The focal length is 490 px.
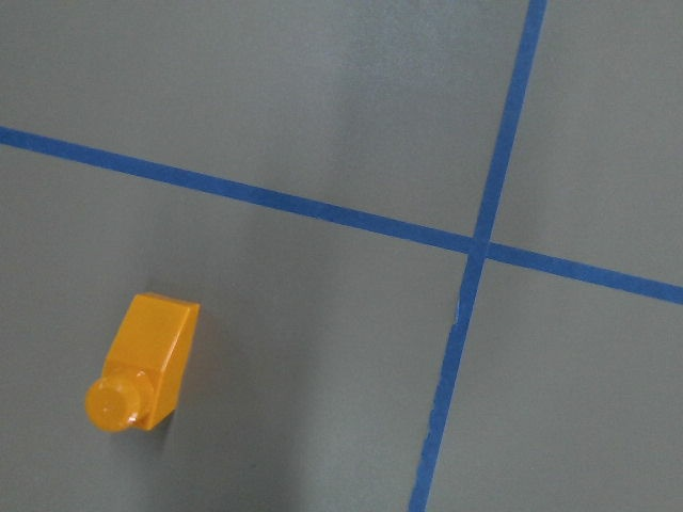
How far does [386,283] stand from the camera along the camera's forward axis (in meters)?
0.283

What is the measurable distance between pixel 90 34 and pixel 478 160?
23.5cm

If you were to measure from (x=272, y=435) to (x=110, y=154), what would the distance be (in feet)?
0.610

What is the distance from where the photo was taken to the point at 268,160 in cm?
28.3

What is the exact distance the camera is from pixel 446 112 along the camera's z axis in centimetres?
28.3

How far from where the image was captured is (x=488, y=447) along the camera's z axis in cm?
28.2

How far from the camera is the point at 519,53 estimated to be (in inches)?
11.16

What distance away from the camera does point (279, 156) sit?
0.928 feet

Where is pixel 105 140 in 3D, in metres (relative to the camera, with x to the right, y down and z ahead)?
(-0.136, -0.065, 0.282)

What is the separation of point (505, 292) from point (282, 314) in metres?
0.128

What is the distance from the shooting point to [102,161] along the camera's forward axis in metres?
0.282

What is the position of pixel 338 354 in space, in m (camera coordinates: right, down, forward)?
(-0.002, 0.057, 0.282)

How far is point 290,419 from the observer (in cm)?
28.2

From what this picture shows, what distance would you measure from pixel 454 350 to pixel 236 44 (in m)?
0.215

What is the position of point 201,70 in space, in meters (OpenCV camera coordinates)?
(-0.081, -0.105, 0.283)

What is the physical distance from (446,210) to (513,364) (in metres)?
0.096

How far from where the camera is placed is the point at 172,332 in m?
0.256

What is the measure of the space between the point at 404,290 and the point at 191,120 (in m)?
0.157
